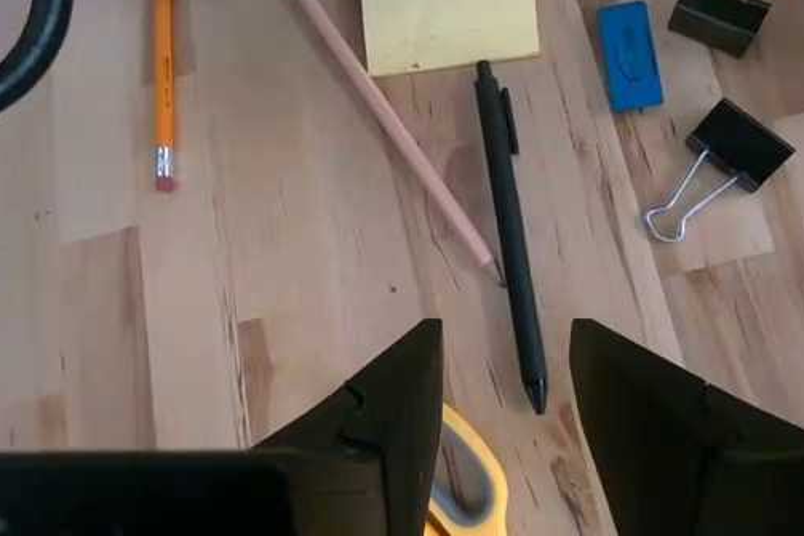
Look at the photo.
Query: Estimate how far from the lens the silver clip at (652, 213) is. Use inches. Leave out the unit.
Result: 8.0
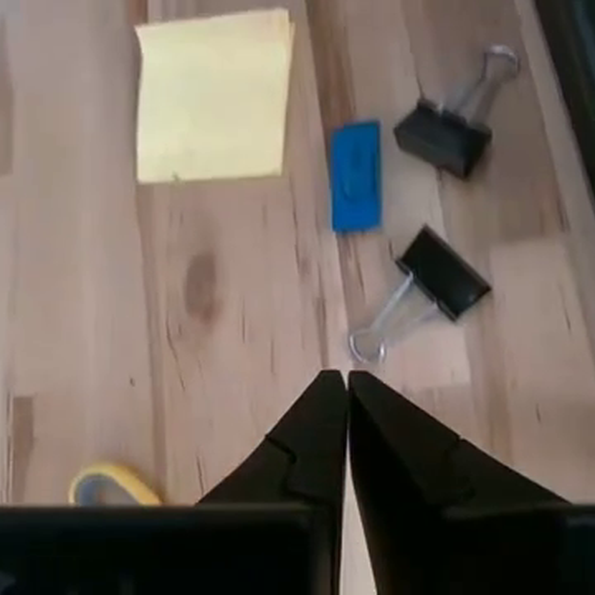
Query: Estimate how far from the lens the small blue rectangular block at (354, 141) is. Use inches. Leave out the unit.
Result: 8.9
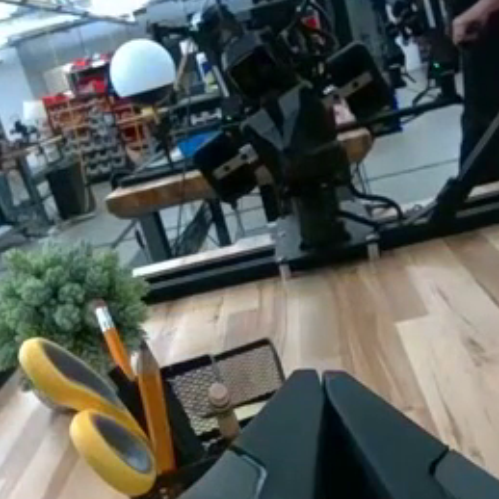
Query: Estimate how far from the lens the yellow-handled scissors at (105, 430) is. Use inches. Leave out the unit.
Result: 8.5
